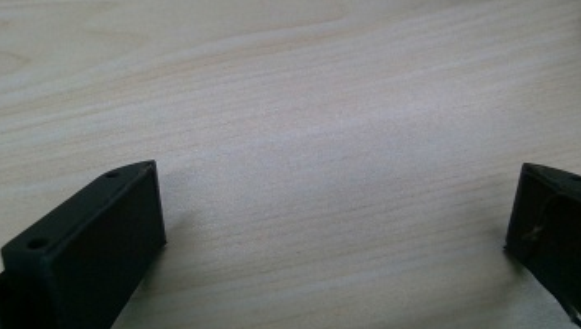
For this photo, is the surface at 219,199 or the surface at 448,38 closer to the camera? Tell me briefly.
The surface at 219,199, it seems.

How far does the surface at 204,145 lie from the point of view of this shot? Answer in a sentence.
It's about 11.2 centimeters away.

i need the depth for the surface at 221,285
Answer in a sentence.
I'd say 9.3 centimeters.

